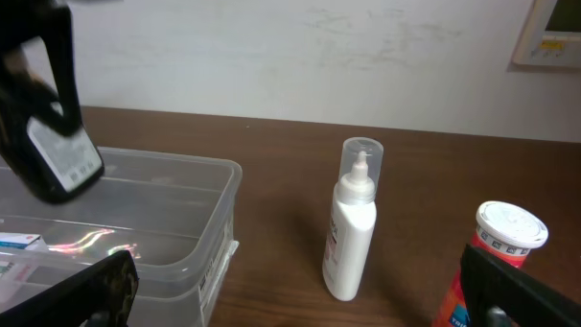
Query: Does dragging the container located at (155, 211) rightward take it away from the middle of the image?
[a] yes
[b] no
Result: b
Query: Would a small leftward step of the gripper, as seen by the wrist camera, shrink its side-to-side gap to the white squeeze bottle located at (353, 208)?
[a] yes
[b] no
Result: b
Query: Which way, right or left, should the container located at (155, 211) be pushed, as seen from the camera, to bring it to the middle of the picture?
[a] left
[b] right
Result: b
